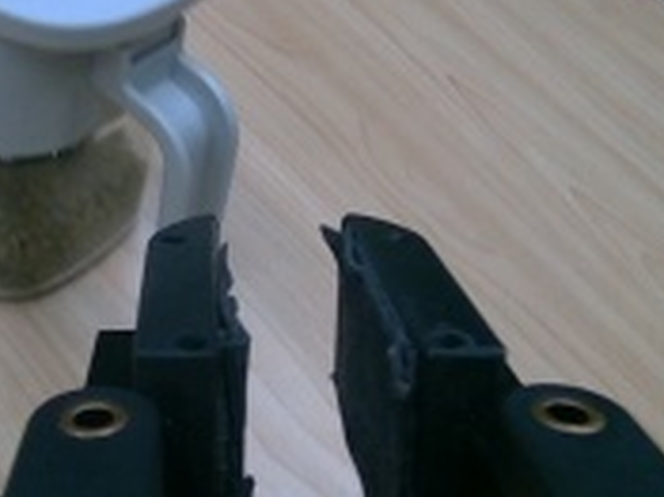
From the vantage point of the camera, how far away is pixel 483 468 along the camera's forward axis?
8.0 cm

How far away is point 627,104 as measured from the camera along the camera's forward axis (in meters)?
0.421

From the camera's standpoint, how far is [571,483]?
0.213 ft

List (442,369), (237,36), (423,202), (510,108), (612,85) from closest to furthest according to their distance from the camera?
(442,369) → (423,202) → (237,36) → (510,108) → (612,85)

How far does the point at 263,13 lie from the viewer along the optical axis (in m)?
0.380

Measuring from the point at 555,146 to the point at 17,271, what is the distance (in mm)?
247

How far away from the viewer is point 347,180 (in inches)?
12.95

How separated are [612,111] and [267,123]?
0.177 metres

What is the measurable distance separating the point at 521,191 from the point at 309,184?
0.094 meters

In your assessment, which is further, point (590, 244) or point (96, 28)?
point (590, 244)

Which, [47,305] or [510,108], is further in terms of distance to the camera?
[510,108]

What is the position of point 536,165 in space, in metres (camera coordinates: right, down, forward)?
(0.086, -0.036, 0.371)

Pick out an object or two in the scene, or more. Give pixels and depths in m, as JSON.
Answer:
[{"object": "handle", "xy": [191, 146], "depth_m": 0.199}, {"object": "jar", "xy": [28, 39], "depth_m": 0.167}]

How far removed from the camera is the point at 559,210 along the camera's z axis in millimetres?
356

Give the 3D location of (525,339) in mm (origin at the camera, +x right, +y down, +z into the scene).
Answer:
(67, 32, 306)

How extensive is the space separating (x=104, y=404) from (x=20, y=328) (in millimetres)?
191

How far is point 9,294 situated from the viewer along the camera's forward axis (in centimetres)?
24.4

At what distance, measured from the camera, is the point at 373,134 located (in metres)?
0.350
